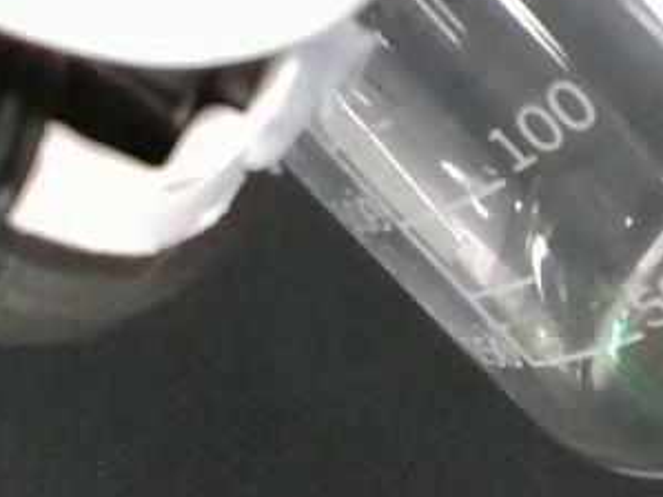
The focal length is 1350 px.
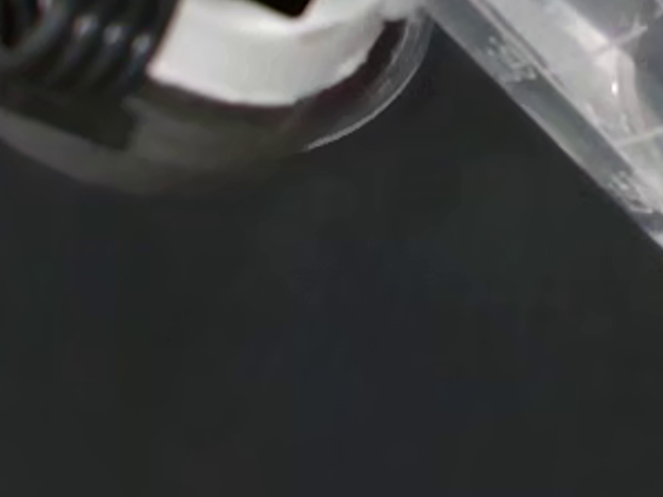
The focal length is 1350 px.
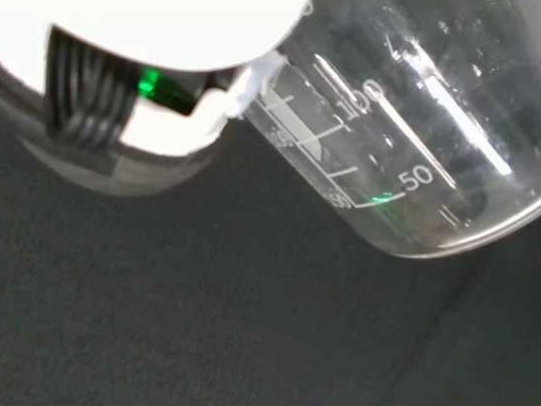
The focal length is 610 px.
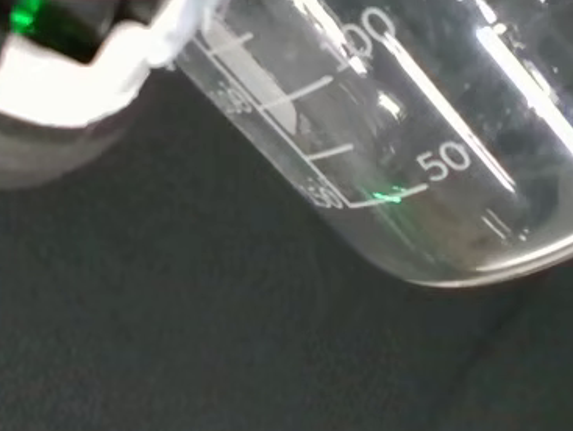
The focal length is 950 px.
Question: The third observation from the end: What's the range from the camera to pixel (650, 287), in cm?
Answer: 23.7 cm.

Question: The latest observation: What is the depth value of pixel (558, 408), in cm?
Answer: 37.7 cm.

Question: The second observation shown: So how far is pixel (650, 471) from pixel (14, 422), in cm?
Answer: 11.2 cm.

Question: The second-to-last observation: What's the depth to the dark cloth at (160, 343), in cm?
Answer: 28.4 cm.

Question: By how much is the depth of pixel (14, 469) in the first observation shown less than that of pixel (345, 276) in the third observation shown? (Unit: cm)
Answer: 6.7 cm.

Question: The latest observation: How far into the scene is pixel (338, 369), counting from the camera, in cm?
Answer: 33.0 cm.

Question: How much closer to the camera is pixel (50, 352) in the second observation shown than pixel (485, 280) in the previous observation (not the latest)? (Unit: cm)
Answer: 9.3 cm.

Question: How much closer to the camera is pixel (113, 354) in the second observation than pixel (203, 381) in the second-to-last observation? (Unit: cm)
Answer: 4.7 cm.

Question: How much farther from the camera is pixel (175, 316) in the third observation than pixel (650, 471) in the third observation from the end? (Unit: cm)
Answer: 5.7 cm.

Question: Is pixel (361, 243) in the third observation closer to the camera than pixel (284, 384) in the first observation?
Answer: No.

